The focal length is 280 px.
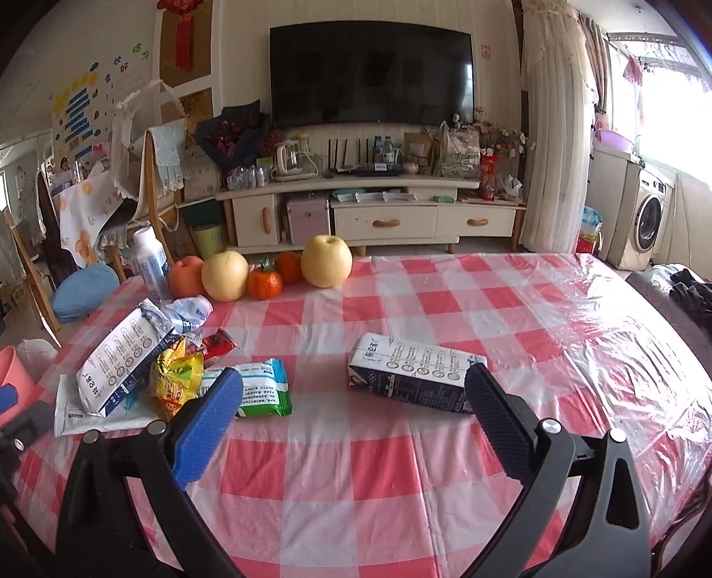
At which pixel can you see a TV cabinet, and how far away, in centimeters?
(371, 210), 138.4 centimeters

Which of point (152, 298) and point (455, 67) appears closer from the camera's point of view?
point (152, 298)

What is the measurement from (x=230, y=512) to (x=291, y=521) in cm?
5.0

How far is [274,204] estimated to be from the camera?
1.348m

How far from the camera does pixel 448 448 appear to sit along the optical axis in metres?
0.198

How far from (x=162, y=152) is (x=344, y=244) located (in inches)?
50.66

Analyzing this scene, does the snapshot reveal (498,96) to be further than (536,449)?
Yes

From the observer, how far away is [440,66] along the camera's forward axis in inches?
46.52

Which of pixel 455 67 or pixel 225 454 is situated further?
pixel 455 67

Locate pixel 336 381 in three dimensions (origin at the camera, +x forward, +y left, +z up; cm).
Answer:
(27.1, 1.9, -9.5)

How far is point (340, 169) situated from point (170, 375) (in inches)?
59.68

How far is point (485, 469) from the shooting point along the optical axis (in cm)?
17.4

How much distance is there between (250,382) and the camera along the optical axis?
23.7cm

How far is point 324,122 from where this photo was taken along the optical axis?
4.471 feet

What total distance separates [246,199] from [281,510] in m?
1.422

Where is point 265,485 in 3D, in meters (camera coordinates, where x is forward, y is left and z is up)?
(0.171, 0.072, -0.159)

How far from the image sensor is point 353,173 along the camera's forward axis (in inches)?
56.39

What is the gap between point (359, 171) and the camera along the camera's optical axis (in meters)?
1.406
